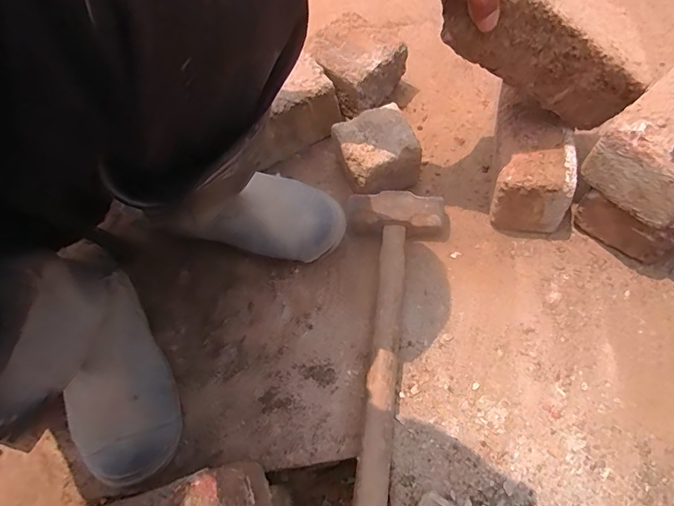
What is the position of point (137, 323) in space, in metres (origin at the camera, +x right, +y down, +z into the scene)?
(-0.205, 0.074, 0.464)

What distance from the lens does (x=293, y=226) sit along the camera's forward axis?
502 mm

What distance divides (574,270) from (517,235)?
79mm

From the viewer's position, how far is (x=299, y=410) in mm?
453

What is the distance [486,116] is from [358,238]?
27.2cm

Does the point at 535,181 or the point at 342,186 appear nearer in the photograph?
the point at 535,181

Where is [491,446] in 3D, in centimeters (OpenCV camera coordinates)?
(15.6, 19.5, 40.2)

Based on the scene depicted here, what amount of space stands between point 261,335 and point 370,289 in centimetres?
13.8

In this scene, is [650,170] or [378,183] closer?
[650,170]

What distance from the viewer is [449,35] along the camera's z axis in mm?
360

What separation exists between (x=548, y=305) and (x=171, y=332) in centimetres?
44.1

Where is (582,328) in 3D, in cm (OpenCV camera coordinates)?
(27.6, 8.5, 44.3)

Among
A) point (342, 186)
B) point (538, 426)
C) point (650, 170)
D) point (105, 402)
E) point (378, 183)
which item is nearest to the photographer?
point (650, 170)

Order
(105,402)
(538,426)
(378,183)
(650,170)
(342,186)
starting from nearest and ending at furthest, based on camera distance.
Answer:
(650,170), (538,426), (105,402), (378,183), (342,186)

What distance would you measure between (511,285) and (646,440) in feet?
0.667

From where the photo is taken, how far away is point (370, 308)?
495 mm

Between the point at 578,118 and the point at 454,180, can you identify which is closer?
the point at 578,118

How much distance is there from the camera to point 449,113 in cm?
61.5

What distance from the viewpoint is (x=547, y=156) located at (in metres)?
0.435

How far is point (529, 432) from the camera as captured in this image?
1.320 feet

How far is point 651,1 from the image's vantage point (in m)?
0.681

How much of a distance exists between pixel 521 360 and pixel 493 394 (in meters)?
0.050

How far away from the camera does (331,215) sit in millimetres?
498
